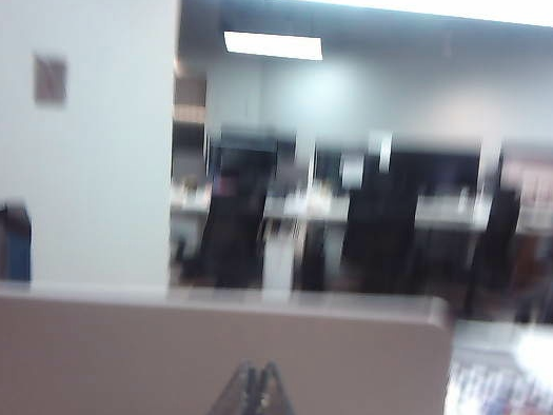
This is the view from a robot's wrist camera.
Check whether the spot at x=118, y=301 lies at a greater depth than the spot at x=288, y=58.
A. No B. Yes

A

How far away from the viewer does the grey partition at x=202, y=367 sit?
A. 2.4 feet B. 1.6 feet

A

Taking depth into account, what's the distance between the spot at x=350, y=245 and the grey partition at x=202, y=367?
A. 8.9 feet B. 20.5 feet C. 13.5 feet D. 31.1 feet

A

